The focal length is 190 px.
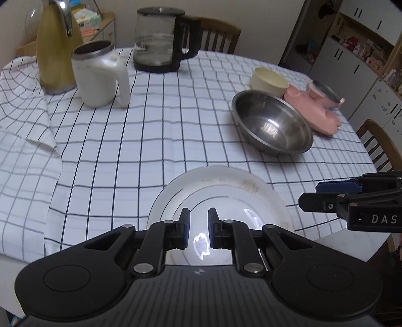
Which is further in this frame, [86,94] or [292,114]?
[292,114]

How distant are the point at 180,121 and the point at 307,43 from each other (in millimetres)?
3324

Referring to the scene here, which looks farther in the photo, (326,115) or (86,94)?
(326,115)

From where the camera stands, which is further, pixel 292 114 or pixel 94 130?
pixel 292 114

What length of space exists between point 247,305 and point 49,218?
0.912 ft

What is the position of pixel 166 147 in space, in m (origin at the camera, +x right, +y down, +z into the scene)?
(-0.059, -0.035, 0.326)

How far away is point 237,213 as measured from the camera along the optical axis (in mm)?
261

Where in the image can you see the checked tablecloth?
(150, 130)

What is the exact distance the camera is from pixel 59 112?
330 millimetres

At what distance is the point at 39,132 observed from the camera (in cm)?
25.5

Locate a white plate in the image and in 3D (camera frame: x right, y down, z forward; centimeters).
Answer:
(221, 191), at (3.2, 3.5, 27.2)

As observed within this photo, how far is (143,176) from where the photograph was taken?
287 mm

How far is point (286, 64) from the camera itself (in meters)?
2.68

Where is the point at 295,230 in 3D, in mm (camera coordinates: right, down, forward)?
(164, 108, 277)

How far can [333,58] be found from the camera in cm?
170.2

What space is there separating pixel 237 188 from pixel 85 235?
0.764 feet

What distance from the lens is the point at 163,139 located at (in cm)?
33.5

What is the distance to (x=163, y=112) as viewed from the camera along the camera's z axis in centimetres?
37.5

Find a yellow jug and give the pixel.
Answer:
(54, 50)

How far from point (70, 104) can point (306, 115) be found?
2.132ft

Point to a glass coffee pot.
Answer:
(160, 40)

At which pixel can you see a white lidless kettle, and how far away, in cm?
(98, 73), 28.0 cm

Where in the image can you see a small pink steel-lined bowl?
[324, 94]
